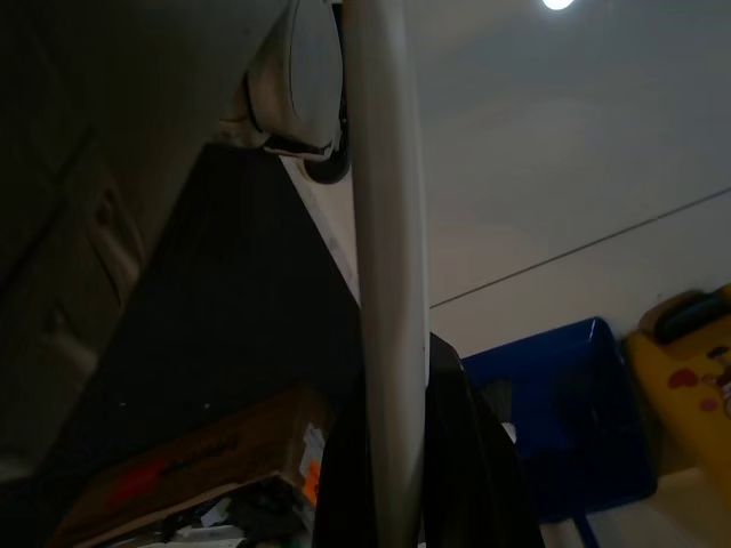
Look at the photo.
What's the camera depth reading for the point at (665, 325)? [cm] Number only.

67.6

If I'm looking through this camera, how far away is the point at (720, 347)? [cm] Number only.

62.0

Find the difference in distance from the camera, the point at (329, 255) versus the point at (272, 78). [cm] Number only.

43.8

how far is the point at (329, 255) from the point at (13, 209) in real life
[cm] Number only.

58.7

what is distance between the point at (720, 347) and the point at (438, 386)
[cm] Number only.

72.4

